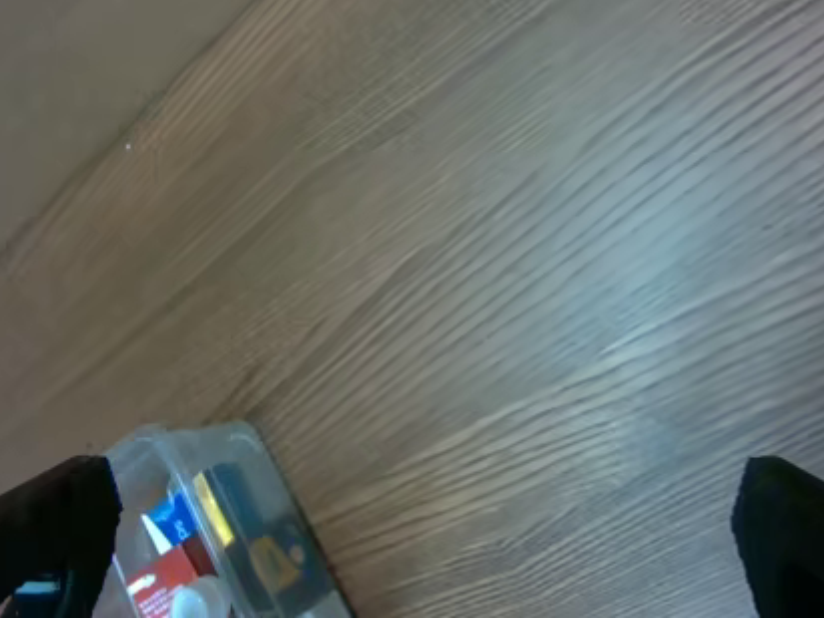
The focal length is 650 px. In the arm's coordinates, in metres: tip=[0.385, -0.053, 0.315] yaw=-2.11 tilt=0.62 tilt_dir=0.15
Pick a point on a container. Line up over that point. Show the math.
Container: at (197, 476)
Spot straight below the gripper: (643, 331)
Error right in the image: about -0.290 m
Error up in the image: about -0.109 m
Image right, in the arm's axes = (cos(yaw), sin(yaw)) = (cos(-2.11), sin(-2.11)) = (-0.513, -0.858)
Image up, in the arm's axes = (-sin(yaw), cos(yaw)) = (0.858, -0.513)
Move = error right * image right + error up * image up = -0.290 * (-0.513, -0.858) + (-0.109) * (0.858, -0.513) = (0.055, 0.305) m
Goal = tip + move = (0.385, -0.053) + (0.055, 0.305) = (0.440, 0.252) m
Length of the move = sqrt(0.055^2 + 0.305^2) = 0.310 m
Lined up before moving (within 0.02 m)? 0.310 >= 0.02, so no
